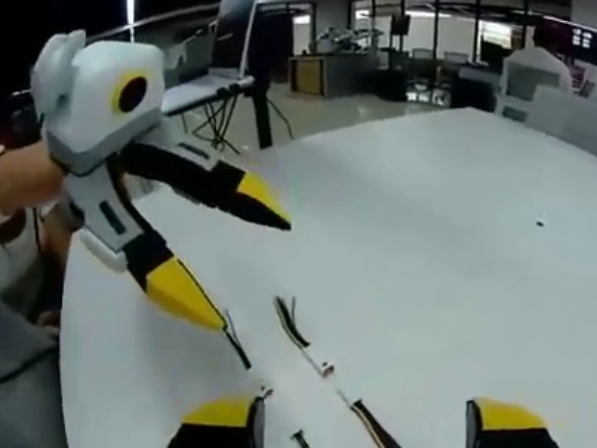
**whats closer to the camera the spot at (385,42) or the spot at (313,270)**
spot at (313,270)

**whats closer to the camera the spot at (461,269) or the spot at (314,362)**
spot at (314,362)

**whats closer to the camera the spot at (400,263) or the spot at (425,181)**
spot at (400,263)

